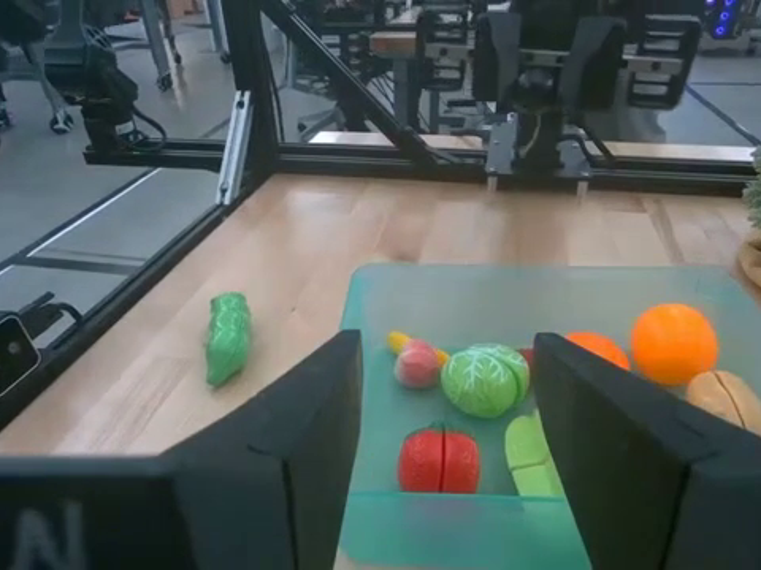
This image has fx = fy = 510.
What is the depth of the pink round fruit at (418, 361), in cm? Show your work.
Physical size ≈ 2.9 cm
Endpoints: (414, 386), (421, 343)
Size in the image = √((421 − 414)² + (386 − 343)²) = 44 px
Distance = focal length × physical size ÷ size in the image = 510 × 2.9 ÷ 44 = 33.6 cm
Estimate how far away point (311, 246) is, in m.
0.528
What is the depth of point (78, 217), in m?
2.575
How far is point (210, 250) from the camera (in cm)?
52.6
